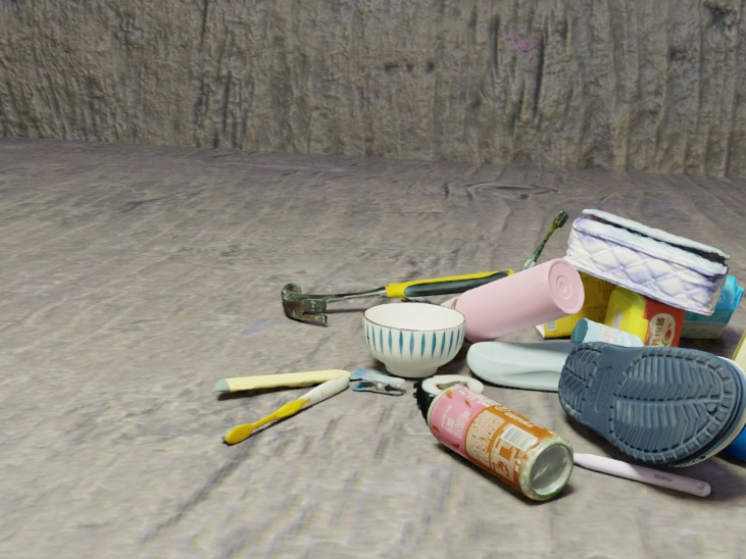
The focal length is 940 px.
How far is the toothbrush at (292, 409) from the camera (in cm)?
93.0
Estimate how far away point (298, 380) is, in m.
0.994
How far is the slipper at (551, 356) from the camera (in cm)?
105.5
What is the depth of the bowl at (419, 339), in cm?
106.3
